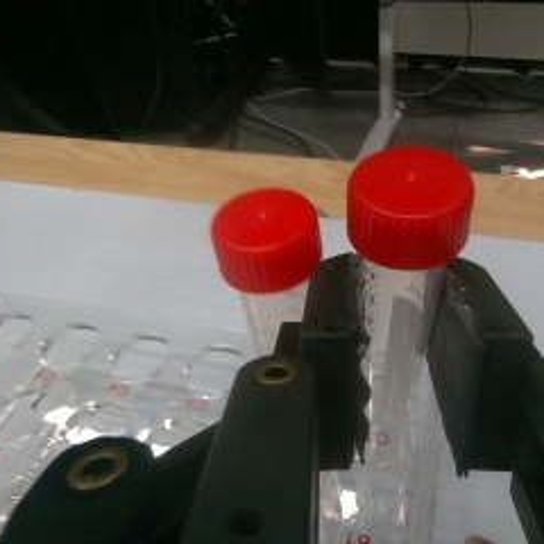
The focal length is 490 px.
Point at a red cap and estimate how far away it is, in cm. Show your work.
Position in the image: (411, 184)
Opposite edges: (347, 208), (470, 208)
Size in the image = 470 − 347 = 123 px
Physical size ≈ 1.7 cm
Distance = focal length × physical size ÷ size in the image = 490 × 1.7 ÷ 123 = 6.8 cm
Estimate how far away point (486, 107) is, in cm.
172.3
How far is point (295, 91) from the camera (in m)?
1.925
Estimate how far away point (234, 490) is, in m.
0.048
